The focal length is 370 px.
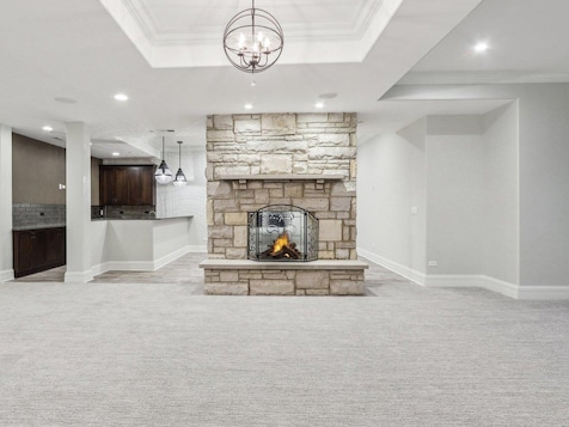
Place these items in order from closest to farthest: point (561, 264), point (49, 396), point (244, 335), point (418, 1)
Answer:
point (49, 396) < point (418, 1) < point (244, 335) < point (561, 264)

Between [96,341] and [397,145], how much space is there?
5.74 meters

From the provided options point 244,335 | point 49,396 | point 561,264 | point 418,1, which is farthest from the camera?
point 561,264

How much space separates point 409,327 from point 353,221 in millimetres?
1958

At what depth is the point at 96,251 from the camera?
640 cm

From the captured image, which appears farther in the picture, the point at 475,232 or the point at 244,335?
the point at 475,232

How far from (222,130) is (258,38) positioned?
2.52 metres

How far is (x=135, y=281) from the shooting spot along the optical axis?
5.79 meters

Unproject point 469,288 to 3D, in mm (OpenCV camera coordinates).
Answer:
(2605, 1073, 5649)

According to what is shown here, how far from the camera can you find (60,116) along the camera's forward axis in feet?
17.5

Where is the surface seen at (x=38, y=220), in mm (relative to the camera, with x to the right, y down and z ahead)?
(-5006, 145, 7127)

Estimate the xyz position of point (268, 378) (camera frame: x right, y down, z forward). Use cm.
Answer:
(-12, 110, 250)

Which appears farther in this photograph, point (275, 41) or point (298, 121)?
point (298, 121)

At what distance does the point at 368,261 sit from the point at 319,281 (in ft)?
11.2

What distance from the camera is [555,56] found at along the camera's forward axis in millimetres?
4467

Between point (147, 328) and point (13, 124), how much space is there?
4685mm

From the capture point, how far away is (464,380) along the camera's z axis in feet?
8.50

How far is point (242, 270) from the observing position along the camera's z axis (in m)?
4.96

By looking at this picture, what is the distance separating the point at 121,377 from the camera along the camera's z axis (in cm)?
241

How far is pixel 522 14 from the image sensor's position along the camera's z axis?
346cm

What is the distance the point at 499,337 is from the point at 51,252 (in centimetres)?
727

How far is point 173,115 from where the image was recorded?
546 centimetres

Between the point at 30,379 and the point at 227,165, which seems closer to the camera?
the point at 30,379
